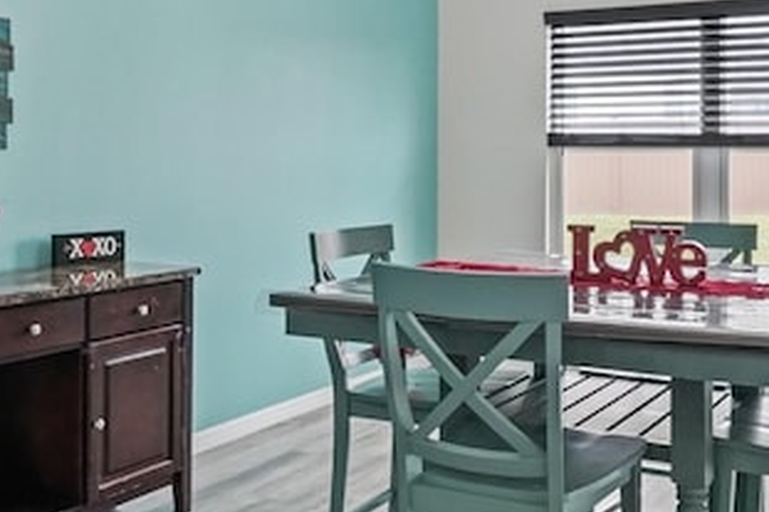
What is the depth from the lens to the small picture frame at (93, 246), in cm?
377.1
